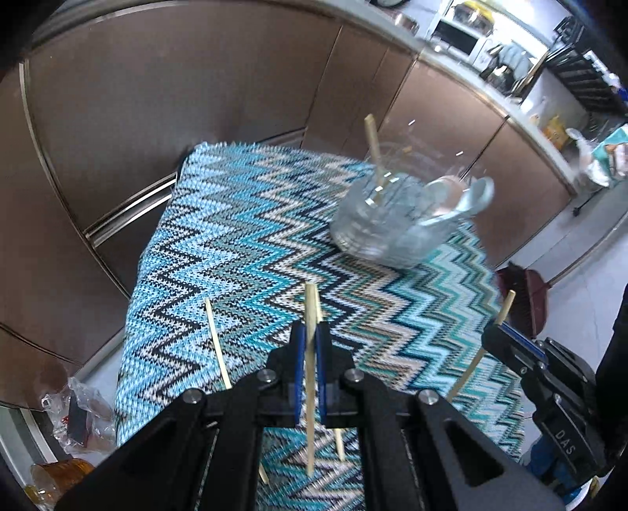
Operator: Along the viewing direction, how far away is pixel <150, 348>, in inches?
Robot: about 7.3 in
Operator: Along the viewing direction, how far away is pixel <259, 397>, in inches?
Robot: about 2.7 in
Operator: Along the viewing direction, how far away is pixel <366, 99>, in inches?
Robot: about 26.5 in
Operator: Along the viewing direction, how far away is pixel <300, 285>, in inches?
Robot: about 10.6 in
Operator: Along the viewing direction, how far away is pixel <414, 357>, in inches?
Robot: about 10.1 in
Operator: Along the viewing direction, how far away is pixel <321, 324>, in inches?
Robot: about 4.5 in
